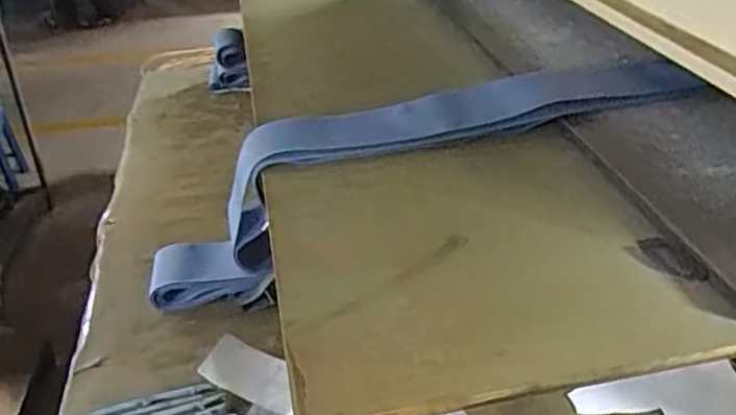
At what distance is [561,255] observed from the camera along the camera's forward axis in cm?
83.3

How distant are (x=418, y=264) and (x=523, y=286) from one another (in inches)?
4.75

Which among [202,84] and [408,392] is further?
[202,84]

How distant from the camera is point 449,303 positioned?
2.327ft

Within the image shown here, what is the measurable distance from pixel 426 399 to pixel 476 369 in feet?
0.179

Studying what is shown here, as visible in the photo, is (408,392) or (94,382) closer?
(408,392)

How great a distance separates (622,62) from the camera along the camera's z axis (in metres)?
1.158

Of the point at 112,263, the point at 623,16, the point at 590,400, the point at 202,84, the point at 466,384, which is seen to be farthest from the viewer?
the point at 202,84

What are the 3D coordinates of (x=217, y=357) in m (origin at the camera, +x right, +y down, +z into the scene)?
(-0.219, 0.217, 1.012)

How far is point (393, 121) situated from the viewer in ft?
3.418

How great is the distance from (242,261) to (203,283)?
7.3 centimetres

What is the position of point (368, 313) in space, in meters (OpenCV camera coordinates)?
(0.001, 0.108, 0.714)

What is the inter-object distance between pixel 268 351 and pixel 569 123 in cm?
57.8

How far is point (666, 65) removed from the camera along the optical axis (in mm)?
1133

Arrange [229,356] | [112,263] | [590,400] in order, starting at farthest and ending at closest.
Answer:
[112,263] > [229,356] > [590,400]

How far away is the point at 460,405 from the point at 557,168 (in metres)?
0.488

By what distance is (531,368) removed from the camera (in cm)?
64.3

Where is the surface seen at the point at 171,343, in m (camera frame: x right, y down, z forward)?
(-0.315, 0.218, 1.116)

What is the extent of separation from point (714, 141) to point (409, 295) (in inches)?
19.98

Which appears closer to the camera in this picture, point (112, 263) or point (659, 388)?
point (659, 388)

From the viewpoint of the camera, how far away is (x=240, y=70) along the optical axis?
1995 millimetres

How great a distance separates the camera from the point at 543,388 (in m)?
0.633

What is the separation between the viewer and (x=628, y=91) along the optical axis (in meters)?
1.109
